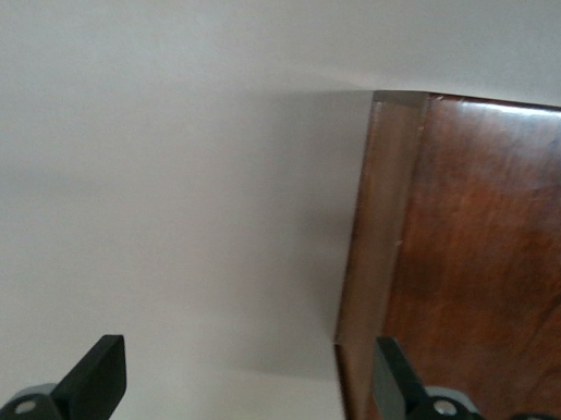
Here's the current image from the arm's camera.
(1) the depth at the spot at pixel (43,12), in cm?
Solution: I'd say 48.7 cm.
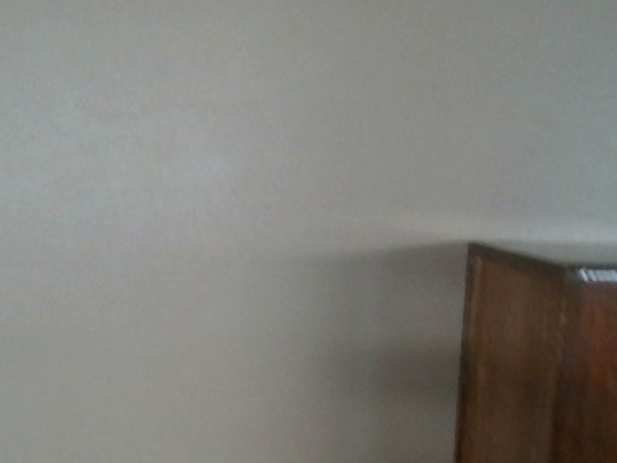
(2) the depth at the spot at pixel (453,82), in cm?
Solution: I'd say 52.0 cm.
